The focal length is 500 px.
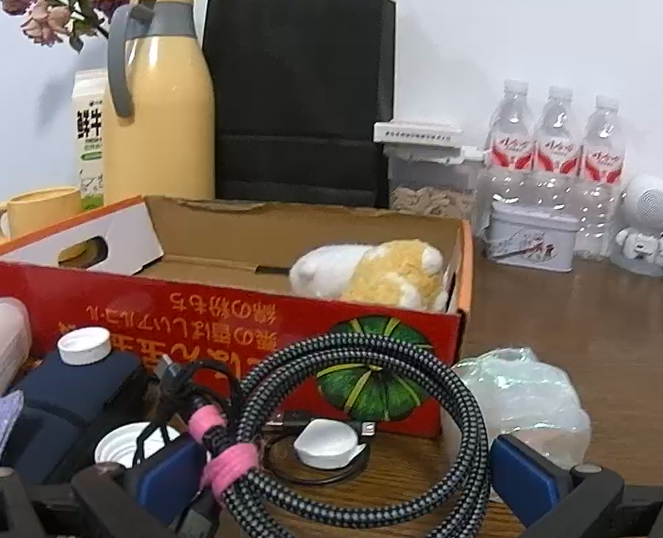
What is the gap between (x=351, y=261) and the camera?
35.4 cm

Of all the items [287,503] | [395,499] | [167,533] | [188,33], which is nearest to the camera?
[167,533]

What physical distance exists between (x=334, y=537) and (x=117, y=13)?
50.7 centimetres

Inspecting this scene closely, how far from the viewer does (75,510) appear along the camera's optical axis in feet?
0.246

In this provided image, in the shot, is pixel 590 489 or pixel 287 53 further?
pixel 287 53

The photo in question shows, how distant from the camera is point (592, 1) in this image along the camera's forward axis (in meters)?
0.541

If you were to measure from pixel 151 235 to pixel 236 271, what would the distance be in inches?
4.08

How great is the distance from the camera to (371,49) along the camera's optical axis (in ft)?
1.767

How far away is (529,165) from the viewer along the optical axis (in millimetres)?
590

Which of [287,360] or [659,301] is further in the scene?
[659,301]

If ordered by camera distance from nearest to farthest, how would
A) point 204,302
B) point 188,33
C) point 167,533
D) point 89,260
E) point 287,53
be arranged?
point 167,533 < point 204,302 < point 89,260 < point 188,33 < point 287,53

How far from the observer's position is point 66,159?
2.760ft

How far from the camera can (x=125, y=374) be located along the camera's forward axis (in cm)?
23.2

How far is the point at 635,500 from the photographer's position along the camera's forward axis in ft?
0.241

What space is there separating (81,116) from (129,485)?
2.112 ft

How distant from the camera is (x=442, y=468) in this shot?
0.700 ft

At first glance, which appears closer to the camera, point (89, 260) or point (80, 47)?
point (89, 260)

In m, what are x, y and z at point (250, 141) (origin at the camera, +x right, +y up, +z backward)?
(-0.104, 0.165, -0.619)

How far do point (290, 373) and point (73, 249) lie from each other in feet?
1.048

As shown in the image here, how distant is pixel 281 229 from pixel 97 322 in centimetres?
22.5

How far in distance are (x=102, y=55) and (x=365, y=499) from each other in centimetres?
85.8

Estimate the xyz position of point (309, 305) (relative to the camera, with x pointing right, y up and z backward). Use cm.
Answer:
(-1.0, -1.6, -22.6)

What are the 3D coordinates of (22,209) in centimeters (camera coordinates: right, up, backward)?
(-34.1, 7.4, -47.1)
